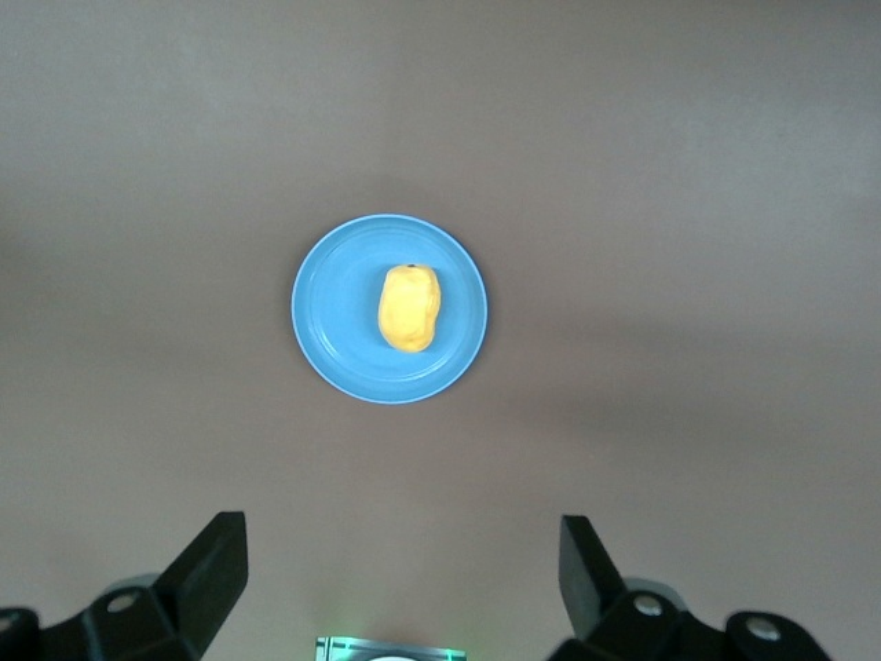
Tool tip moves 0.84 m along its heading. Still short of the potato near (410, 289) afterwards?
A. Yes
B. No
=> B.
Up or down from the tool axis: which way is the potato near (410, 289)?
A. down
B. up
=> B.
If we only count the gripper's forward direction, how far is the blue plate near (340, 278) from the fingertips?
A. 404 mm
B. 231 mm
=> A.
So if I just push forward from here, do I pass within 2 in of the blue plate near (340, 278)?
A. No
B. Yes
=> A.
